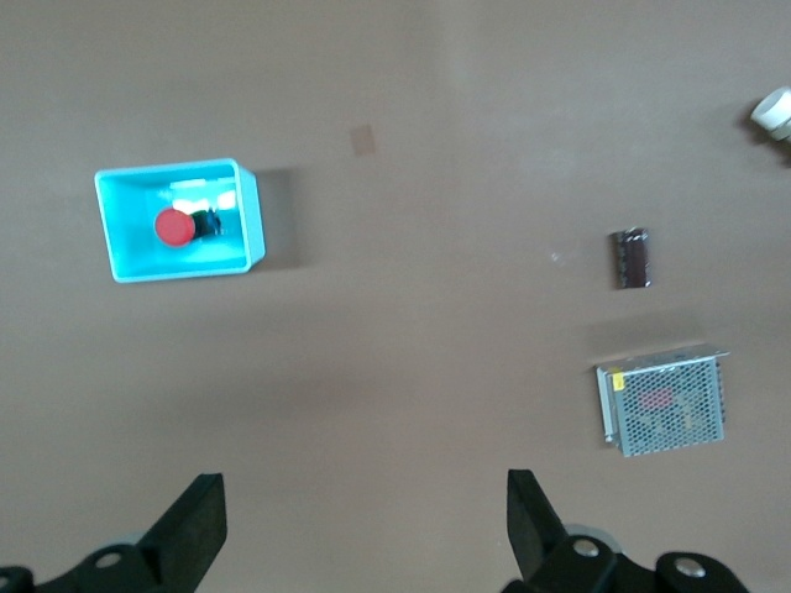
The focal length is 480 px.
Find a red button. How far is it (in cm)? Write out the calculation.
Pixel: (174, 227)
Edge pixels: (156, 221), (195, 235)
Size in pixels = sqrt((195 - 156)^2 + (235 - 221)^2) = 41 px
True size ≈ 4.0 cm
Distance from the camera = focal length * true size / size in pixels = 480 * 4.0 / 41 = 46.8 cm
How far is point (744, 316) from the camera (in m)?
0.53
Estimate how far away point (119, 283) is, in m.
0.56
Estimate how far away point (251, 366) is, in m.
0.57
